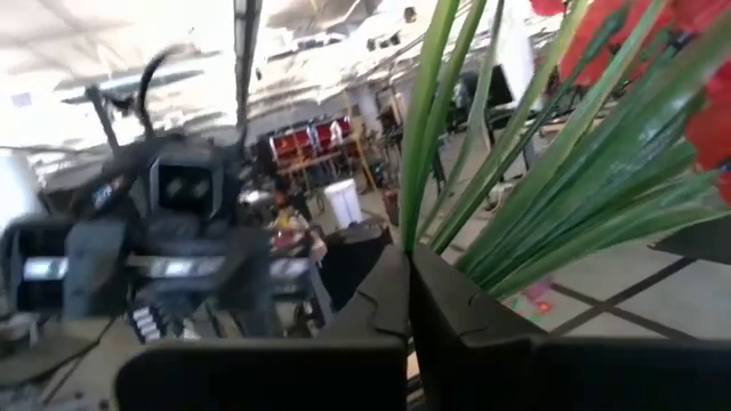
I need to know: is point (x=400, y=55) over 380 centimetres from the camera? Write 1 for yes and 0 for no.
1

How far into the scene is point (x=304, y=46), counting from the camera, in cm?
476.2 centimetres

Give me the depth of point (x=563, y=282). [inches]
93.9 inches

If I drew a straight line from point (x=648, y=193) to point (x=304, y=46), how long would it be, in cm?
514.5 centimetres

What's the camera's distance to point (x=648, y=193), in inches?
4.2 inches

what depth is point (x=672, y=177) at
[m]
0.107 metres

